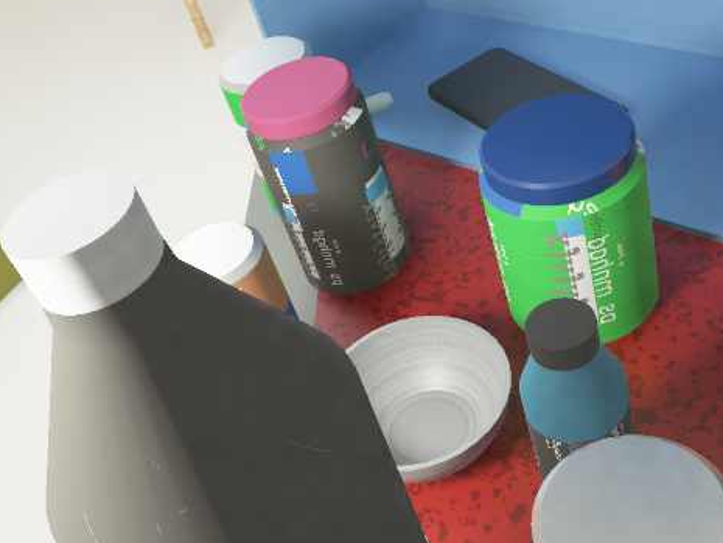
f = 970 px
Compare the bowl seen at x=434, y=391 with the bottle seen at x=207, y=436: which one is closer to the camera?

That would be the bottle.

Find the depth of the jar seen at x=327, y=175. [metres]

0.57 m, roughly.

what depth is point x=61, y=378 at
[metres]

It's 0.22 m away.

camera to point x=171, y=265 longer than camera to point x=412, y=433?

nope

